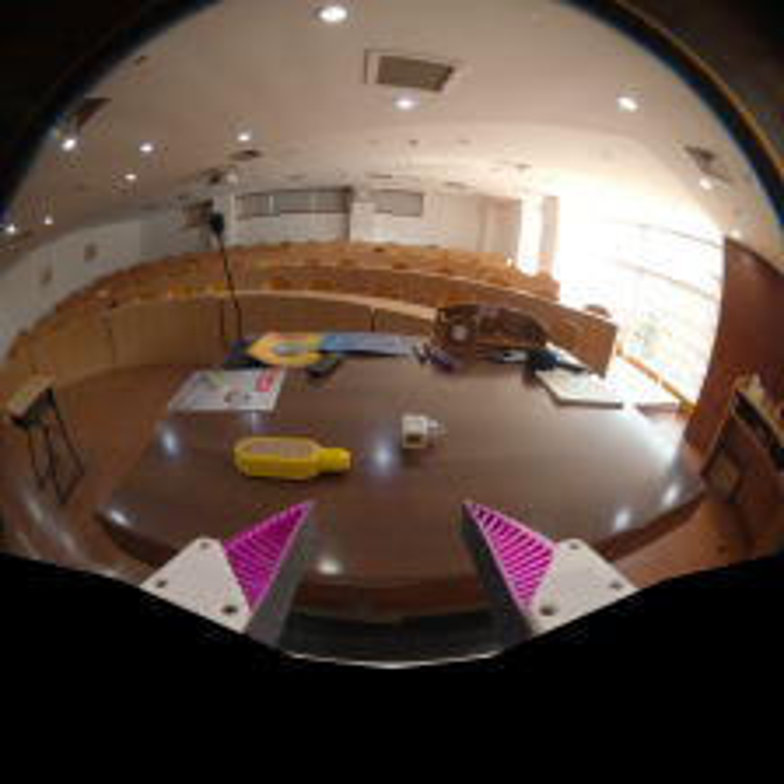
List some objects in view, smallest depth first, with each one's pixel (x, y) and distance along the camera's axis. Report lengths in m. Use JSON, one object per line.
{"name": "yellow bottle", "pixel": [257, 456], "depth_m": 0.413}
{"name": "white notebook", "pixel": [572, 390], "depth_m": 0.756}
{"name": "black gooseneck microphone", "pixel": [236, 355], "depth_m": 0.778}
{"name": "black remote control", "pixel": [323, 362], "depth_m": 0.793}
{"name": "wooden chair", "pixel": [565, 334], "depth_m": 2.165}
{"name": "wooden chair", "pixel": [449, 299], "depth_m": 2.894}
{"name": "wooden chair", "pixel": [390, 292], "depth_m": 2.932}

